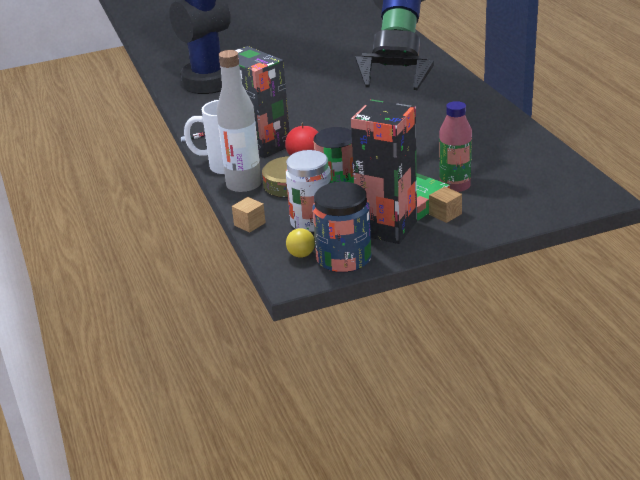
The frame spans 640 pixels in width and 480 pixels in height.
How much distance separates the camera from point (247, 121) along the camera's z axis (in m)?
1.57

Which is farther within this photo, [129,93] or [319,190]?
[129,93]

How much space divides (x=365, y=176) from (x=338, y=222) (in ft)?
0.35

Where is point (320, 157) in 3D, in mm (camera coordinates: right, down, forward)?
(1, -124, 1478)

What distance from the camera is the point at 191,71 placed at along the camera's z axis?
78.15 inches

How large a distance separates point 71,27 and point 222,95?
130.29 inches

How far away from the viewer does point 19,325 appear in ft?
5.95

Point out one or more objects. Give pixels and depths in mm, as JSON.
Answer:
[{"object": "box", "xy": [387, 166], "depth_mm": 1407}, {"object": "ball", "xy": [300, 242], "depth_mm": 1431}]

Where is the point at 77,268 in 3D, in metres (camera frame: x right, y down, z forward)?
(-0.774, 0.091, 3.145)

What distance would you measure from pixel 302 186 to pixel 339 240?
0.13 m

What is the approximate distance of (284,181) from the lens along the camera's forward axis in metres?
1.59

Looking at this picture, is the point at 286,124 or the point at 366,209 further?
the point at 286,124

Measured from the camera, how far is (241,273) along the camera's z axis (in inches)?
120.61

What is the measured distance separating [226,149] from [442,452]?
1110 mm

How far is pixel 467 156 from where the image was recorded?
1.56m

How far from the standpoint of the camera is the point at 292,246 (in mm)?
1435

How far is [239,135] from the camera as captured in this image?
1578mm

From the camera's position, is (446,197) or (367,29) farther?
(367,29)
